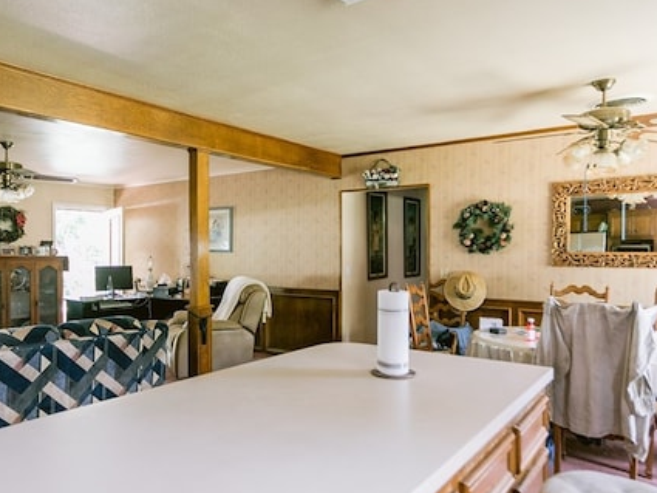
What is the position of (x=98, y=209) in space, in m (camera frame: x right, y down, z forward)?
(-3.91, -0.63, 7.93)

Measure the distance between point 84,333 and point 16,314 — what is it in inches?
157

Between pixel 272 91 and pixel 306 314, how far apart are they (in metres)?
3.39

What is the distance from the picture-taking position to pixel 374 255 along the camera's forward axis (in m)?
6.49

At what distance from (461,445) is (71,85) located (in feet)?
10.5

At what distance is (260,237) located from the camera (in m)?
6.63

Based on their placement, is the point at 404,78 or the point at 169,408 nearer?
the point at 169,408

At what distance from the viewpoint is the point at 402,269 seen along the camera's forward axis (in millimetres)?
7138

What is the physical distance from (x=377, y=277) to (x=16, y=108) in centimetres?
475

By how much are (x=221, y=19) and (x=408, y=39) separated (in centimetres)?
97

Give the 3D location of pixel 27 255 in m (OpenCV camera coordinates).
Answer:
(-3.91, 0.12, 6.00)

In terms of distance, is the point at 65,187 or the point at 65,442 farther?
the point at 65,187

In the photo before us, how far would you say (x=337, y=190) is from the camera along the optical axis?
19.6ft

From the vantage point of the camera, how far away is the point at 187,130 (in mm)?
3941

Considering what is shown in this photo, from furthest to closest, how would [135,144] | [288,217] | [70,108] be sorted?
[288,217] → [135,144] → [70,108]

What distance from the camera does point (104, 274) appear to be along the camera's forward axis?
678 centimetres

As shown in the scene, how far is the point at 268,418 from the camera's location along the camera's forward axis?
1276 millimetres

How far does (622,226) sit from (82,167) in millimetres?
6129

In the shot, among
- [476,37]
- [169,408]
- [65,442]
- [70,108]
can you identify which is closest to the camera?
[65,442]

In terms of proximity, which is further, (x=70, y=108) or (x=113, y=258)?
(x=113, y=258)

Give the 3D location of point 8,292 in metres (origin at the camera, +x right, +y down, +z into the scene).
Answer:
(-4.00, 0.58, 5.77)

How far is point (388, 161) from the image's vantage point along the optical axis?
557 centimetres

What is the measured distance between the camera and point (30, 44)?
97.1 inches
